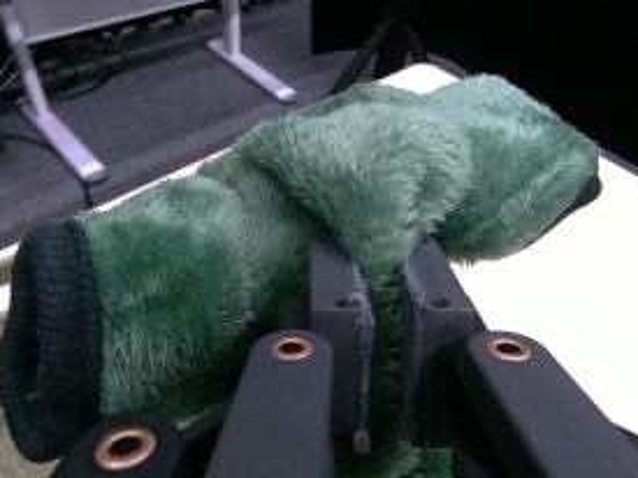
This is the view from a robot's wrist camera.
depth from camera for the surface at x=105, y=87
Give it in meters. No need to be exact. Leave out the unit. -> 1.8
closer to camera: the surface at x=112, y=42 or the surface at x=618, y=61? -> surface at x=618, y=61
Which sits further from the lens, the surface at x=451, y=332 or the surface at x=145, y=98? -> surface at x=145, y=98
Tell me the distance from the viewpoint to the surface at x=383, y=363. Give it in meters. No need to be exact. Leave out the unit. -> 0.1
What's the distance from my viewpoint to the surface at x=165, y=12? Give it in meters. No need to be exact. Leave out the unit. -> 2.1
